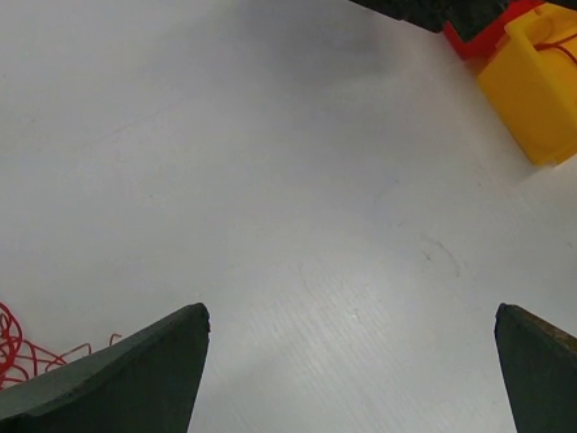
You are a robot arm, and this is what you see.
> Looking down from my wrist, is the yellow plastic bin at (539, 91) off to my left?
no
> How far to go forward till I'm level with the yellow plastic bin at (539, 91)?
11.1 in.
